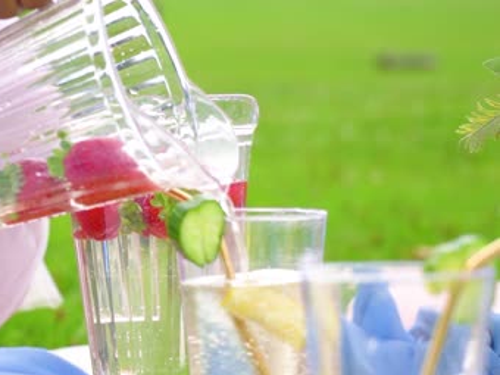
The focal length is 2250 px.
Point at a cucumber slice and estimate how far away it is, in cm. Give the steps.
Position in the image: (197, 228)
Edges: (193, 197), (203, 265)
Apparent span = √((203 − 193)² + (265 − 197)²) = 69 px
Physical span ≈ 3.7 cm
Distance from the camera = focal length × physical span ÷ apparent span = 2250 × 3.7 ÷ 69 = 120.7 cm
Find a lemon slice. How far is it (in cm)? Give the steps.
Position in the image: (269, 312)
Edges: (227, 290), (305, 331)
Apparent span = √((305 − 227)² + (331 − 290)²) = 88 px
Physical span ≈ 4.8 cm
Distance from the camera = focal length × physical span ÷ apparent span = 2250 × 4.8 ÷ 88 = 122.7 cm
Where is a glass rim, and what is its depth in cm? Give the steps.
Position in the image: (390, 275)
Edges: (302, 271), (494, 272)
Apparent span = √((494 − 302)² + (272 − 271)²) = 192 px
Physical span ≈ 8.6 cm
Distance from the camera = focal length × physical span ÷ apparent span = 2250 × 8.6 ÷ 192 = 100.8 cm
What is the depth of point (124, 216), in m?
1.325
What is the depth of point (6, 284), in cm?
164.5
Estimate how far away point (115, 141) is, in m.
1.186
